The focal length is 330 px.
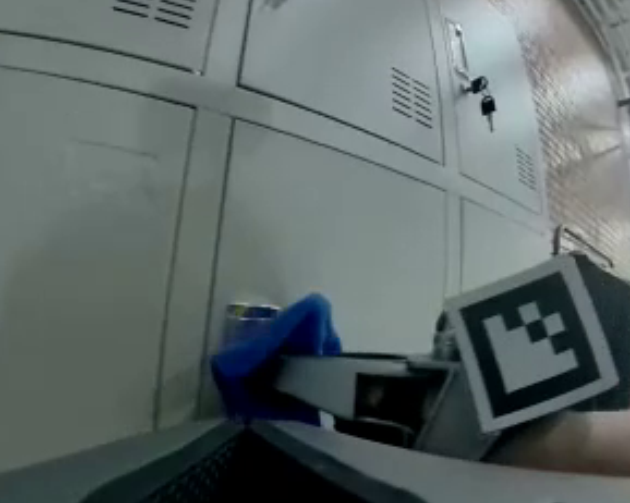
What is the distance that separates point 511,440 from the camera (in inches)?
5.30

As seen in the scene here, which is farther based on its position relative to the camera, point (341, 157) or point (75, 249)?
point (341, 157)

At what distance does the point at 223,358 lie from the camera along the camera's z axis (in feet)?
0.615

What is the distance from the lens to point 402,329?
32.6 cm

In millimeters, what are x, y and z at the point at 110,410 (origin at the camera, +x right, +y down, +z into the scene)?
(-134, 109, 180)

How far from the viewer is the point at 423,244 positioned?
1.155 ft

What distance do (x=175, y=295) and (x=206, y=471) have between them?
0.506ft

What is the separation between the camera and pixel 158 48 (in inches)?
8.44

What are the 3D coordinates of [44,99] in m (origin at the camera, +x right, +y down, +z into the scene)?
(-0.183, -0.109, 0.168)

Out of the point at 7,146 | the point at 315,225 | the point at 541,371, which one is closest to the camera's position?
the point at 541,371

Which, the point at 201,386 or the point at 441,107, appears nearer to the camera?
the point at 201,386

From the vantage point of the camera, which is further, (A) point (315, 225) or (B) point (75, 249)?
(A) point (315, 225)

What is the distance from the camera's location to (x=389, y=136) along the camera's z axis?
1.110 ft

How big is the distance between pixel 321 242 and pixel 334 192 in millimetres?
48

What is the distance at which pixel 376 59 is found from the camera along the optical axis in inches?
13.48

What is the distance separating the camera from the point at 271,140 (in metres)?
0.262

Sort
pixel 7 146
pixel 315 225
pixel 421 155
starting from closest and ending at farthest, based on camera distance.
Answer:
pixel 7 146 → pixel 315 225 → pixel 421 155

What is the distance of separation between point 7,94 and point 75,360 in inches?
7.59

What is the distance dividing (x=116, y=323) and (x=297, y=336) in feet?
0.397

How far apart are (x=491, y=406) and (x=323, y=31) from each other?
1.139ft

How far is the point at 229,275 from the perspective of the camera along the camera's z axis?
235 millimetres

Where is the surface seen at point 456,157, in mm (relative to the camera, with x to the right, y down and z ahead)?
(181, -117, 403)

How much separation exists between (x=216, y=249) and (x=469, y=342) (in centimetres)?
17.1
